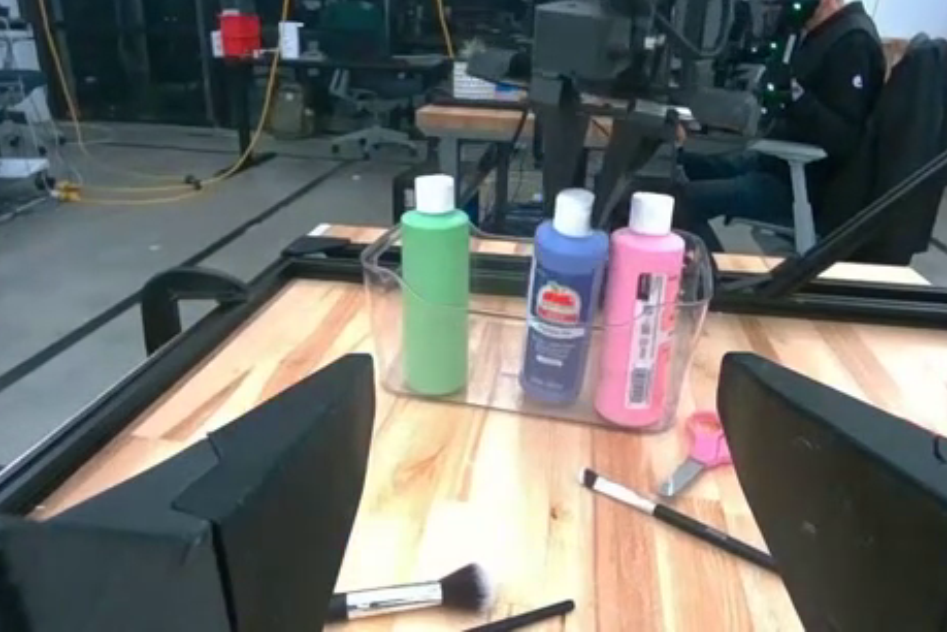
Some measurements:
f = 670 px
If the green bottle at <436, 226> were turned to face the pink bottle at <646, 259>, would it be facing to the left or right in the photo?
Right

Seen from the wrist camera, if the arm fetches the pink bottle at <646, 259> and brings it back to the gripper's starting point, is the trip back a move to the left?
Yes

